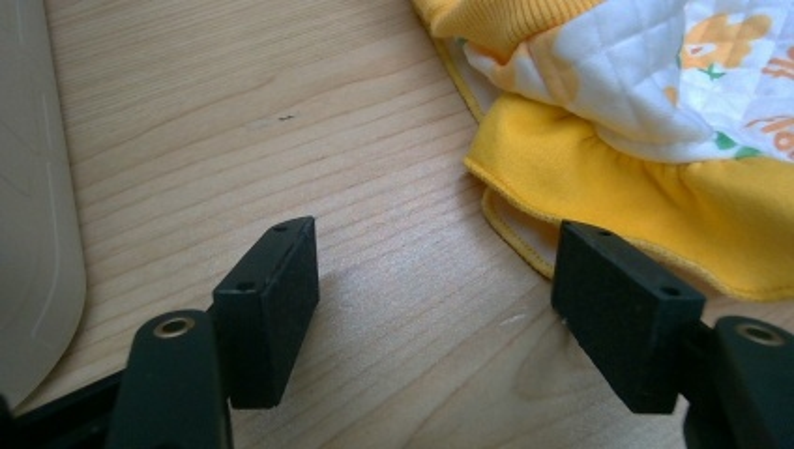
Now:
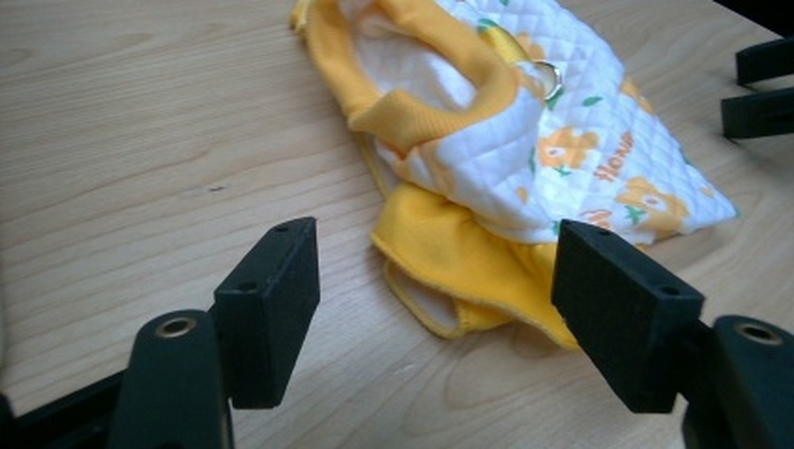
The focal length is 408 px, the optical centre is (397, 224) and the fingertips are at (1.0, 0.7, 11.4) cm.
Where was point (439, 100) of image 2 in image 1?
out of view
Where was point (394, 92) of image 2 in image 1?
out of view
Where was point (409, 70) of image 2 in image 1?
out of view
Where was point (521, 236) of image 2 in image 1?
[667, 153]
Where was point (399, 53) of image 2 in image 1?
out of view
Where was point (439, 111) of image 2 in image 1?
out of view
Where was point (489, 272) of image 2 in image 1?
[619, 202]
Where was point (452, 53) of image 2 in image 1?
out of view
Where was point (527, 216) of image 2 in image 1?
[680, 123]
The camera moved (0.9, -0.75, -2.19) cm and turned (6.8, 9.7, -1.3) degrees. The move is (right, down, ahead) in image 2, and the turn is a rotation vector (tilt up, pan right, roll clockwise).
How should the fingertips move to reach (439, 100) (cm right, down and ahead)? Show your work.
Match in image 1: out of view, so can't triangulate
Estimated depth ~ 16.7 cm
Right of the camera = (x - centre x) * depth / focal length = (439 - 397) * 16.7 / 408 = 1.7 cm
Down from the camera = (y - centre y) * depth / focal length = (100 - 224) * 16.7 / 408 = -5.1 cm
From the fingertips = (right, down, depth) - fingertips = (1.7, -5.1, 16.7) - (1.0, 0.7, 11.4) = (0.7, -5.8, 5.3) cm
Between the fingers? no
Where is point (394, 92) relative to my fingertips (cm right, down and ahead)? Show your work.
Match in image 1: out of view, so can't triangulate
Estimated depth ~ 13.8 cm
Right of the camera = (x - centre x) * depth / focal length = (394 - 397) * 13.8 / 408 = -0.1 cm
Down from the camera = (y - centre y) * depth / focal length = (92 - 224) * 13.8 / 408 = -4.5 cm
From the fingertips = (right, down, depth) - fingertips = (-0.1, -4.5, 13.8) - (1.0, 0.7, 11.4) = (-1.1, -5.2, 2.4) cm
Between the fingers? no
